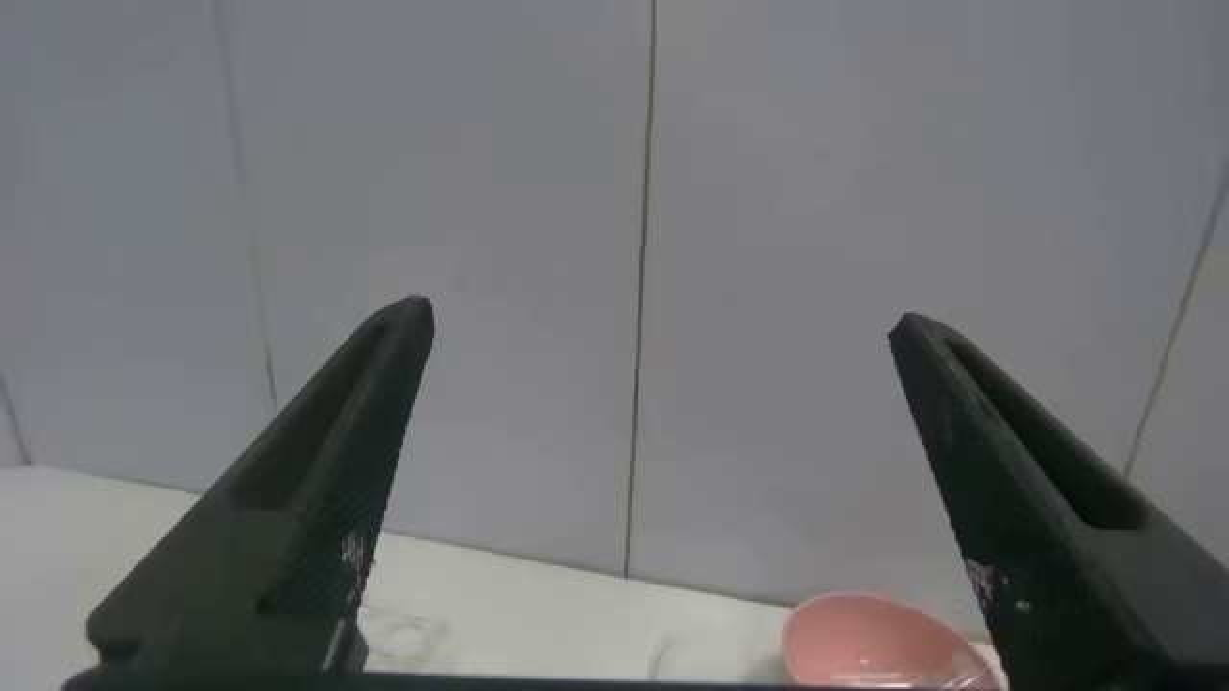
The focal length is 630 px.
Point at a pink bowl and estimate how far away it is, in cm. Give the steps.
Location: (876, 649)
Opposite edges: (782, 638), (966, 642)
Span in the image = √((966 − 782)² + (642 − 638)²) = 184 px
Actual span ≈ 13.8 cm
Distance from the camera = focal length × actual span ÷ span in the image = 630 × 13.8 ÷ 184 = 47.2 cm
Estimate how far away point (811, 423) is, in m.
0.541
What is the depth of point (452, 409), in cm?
62.4
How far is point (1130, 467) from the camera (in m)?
0.494
